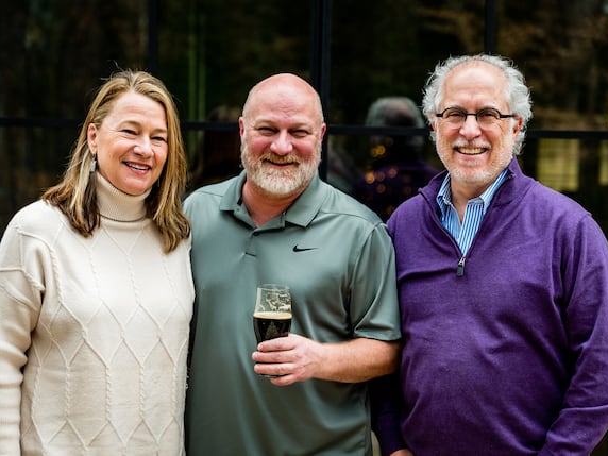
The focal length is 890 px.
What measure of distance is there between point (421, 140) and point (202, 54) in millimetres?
3225

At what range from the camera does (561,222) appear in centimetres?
254

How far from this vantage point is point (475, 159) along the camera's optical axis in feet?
8.64

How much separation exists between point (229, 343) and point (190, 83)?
5.28 m

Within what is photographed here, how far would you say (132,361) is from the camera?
2537mm

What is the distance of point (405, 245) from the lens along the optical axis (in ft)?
9.22

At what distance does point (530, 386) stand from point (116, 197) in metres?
1.31

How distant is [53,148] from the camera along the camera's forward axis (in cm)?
711

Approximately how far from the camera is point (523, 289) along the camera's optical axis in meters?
2.52

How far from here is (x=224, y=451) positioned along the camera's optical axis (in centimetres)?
274

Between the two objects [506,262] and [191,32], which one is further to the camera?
[191,32]

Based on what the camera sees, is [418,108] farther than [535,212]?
Yes

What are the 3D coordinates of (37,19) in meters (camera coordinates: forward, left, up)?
(7.07, 2.11, 1.65)

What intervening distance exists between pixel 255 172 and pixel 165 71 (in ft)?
16.8

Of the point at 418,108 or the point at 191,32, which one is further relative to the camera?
the point at 191,32

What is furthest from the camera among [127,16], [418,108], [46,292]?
[127,16]

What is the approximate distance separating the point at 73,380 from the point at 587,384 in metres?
1.42

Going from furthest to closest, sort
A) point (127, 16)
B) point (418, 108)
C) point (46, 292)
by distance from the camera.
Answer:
point (127, 16) → point (418, 108) → point (46, 292)

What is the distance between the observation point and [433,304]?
8.66 feet

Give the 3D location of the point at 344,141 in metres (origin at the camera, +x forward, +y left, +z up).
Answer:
(5.97, -0.27, 0.57)

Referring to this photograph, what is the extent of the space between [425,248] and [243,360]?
652mm

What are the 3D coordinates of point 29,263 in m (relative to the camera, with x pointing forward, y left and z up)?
(2.46, 0.76, -0.10)

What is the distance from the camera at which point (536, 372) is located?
2.53 m
